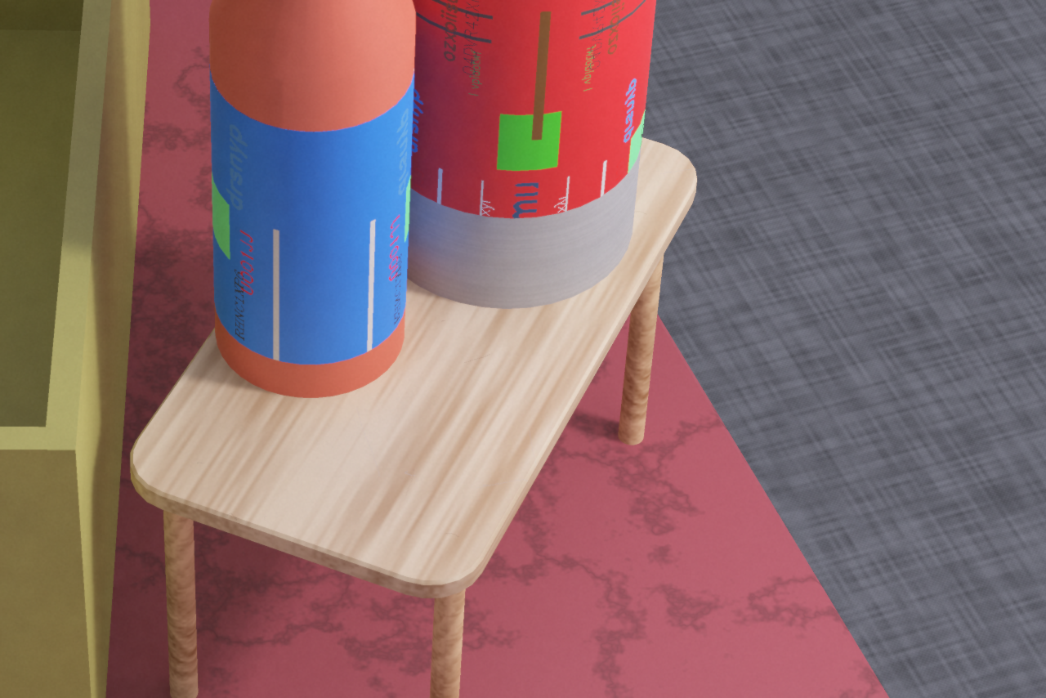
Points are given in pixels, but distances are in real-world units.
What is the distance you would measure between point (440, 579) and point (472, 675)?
13.9 cm

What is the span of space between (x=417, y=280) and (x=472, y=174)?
0.189ft

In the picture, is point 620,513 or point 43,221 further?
point 43,221

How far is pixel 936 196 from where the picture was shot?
2329mm

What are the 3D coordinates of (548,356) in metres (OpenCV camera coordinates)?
(0.008, 0.002, 1.074)

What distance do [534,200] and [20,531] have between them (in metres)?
0.193

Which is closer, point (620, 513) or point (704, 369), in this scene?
point (620, 513)

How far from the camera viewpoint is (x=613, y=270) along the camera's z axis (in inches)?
43.46

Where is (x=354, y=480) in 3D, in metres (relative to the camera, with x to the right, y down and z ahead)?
(-0.052, 0.040, 1.032)

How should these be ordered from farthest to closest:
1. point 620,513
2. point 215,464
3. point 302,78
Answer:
point 620,513 → point 215,464 → point 302,78

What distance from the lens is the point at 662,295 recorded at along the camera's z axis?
2244mm

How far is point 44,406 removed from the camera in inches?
47.73

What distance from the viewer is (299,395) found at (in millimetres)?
1055

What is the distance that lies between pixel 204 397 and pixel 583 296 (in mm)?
131

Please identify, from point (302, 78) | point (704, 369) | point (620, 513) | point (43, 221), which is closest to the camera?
point (302, 78)

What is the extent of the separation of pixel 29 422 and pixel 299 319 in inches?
8.23

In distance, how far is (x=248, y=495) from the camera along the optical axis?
102.5cm

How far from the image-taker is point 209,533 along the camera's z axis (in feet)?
3.862

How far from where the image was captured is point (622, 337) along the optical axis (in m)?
1.257

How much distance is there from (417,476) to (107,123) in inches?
6.59

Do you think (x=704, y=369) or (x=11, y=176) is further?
(x=704, y=369)

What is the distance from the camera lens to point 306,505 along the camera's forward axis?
1023 millimetres

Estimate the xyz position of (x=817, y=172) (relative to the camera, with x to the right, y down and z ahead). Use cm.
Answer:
(20.5, -12.3, 234.0)
